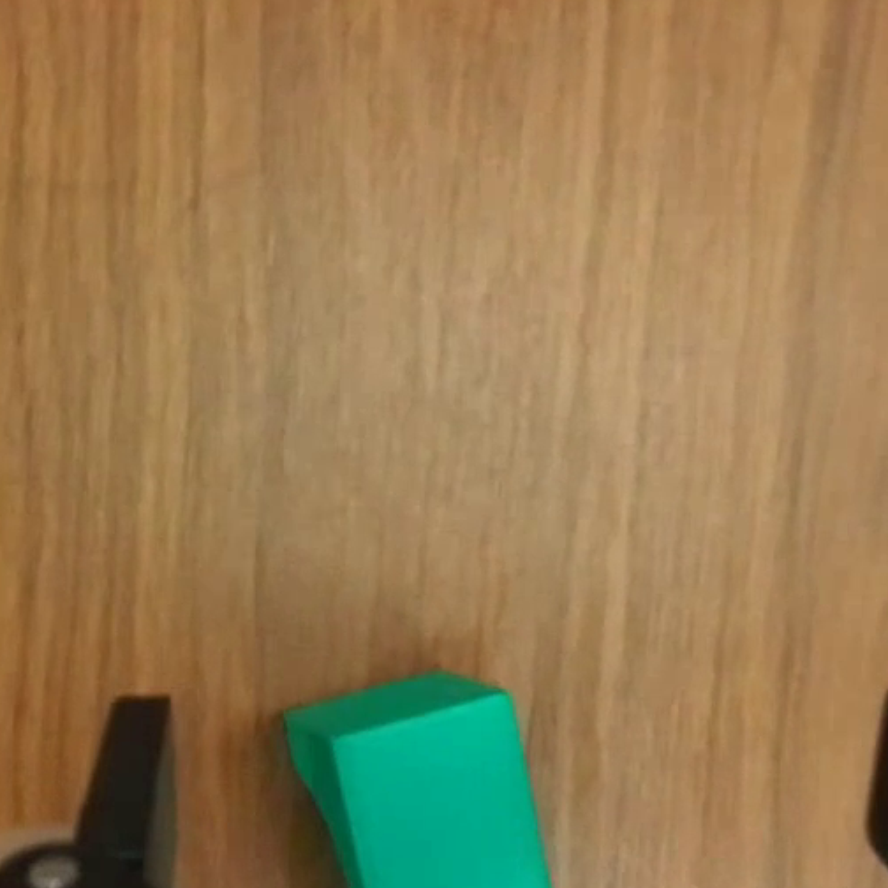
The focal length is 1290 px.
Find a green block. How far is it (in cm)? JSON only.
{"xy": [448, 855], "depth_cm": 20.5}
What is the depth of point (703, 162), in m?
0.241
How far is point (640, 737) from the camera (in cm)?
24.2
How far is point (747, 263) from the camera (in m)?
0.244
